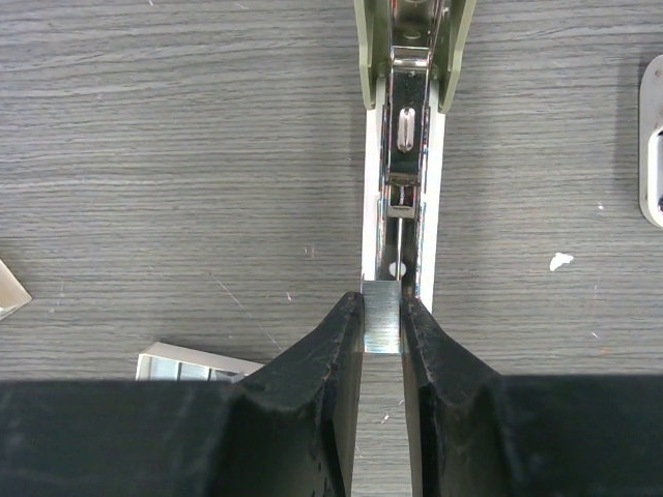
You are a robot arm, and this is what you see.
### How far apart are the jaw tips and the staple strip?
0.004 metres

